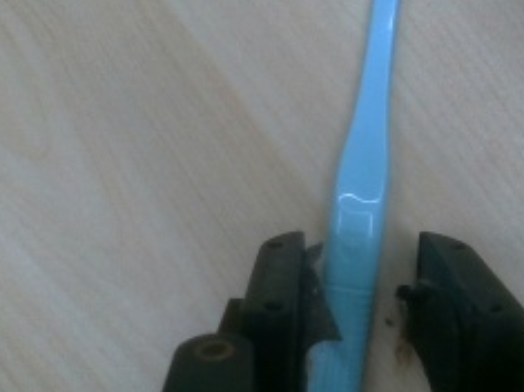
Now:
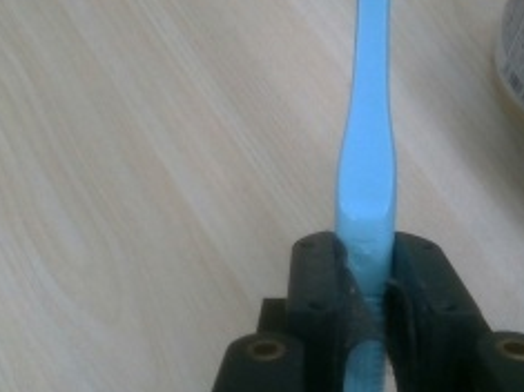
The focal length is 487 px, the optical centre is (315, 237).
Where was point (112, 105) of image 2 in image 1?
out of view
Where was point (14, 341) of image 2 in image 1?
out of view
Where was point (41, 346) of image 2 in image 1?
out of view
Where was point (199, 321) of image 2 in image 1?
[171, 150]
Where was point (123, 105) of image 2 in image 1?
out of view
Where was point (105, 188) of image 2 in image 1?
out of view
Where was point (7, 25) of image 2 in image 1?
out of view
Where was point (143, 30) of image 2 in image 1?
out of view
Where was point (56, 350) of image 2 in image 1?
out of view
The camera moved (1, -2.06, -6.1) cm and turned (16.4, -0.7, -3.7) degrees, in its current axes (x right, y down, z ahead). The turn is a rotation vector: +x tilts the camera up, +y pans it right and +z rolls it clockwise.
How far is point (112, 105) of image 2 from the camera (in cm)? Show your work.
Match in image 1: out of view, so can't triangulate
Estimated depth ~ 20.2 cm
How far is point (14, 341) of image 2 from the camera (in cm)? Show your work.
Match in image 1: out of view, so can't triangulate
Estimated depth ~ 18.8 cm
